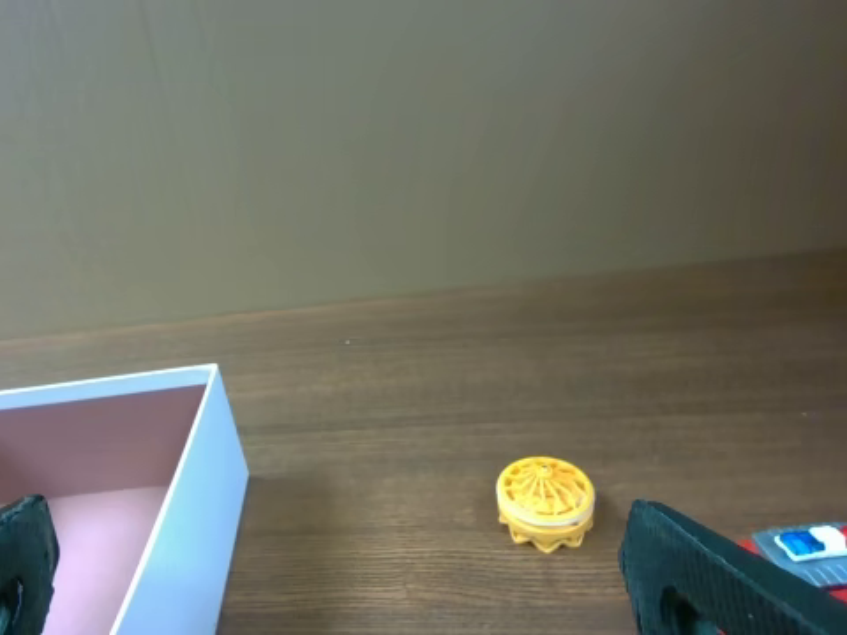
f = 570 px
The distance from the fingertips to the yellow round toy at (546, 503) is 24.5 cm.
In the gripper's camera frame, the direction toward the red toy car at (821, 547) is down.
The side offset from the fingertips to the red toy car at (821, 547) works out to 17.5 cm to the right.
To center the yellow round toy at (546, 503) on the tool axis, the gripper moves 10.7 cm to the right and 14.7 cm down.
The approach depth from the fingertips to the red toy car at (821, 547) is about 8.4 cm.
